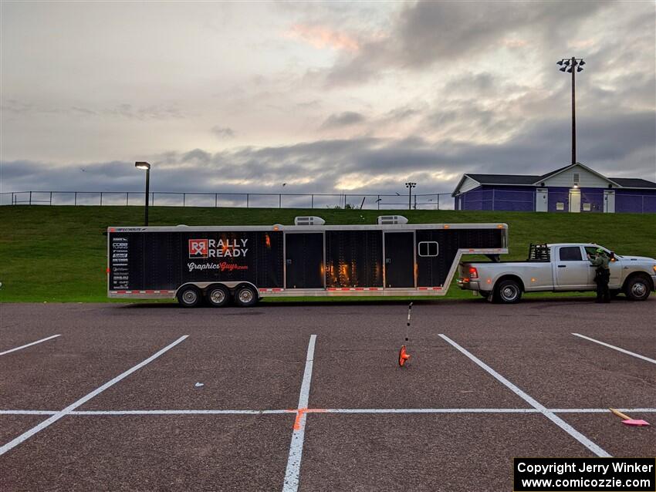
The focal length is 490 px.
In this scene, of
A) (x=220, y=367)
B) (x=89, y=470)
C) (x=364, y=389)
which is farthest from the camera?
(x=220, y=367)

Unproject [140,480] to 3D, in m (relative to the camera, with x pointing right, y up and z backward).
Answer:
(-1.49, -1.86, -3.90)

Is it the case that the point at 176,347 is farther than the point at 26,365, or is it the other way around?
the point at 176,347

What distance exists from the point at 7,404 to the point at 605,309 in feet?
49.9

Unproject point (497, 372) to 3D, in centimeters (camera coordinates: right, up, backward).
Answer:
(250, -187, -727)

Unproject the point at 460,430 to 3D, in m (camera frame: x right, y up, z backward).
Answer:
(1.32, -1.85, -4.91)

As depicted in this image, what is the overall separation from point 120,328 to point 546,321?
10501mm

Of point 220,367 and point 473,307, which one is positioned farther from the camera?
point 473,307

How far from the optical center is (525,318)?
13.1 m

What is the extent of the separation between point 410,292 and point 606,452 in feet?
40.0

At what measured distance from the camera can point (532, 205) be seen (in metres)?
47.6

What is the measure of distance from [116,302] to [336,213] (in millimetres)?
25394

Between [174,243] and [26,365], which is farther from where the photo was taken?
[174,243]

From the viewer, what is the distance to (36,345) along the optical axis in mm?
9812

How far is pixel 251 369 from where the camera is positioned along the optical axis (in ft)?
25.0

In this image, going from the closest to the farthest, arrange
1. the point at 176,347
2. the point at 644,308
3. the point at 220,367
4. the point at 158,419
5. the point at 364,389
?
1. the point at 158,419
2. the point at 364,389
3. the point at 220,367
4. the point at 176,347
5. the point at 644,308

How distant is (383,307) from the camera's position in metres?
16.6

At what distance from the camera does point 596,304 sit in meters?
16.2

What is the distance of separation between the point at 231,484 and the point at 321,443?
106cm

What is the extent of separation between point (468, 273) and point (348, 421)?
1262 cm

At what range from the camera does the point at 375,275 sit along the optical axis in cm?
1662

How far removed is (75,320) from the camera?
13461 mm

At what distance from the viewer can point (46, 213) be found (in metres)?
42.8
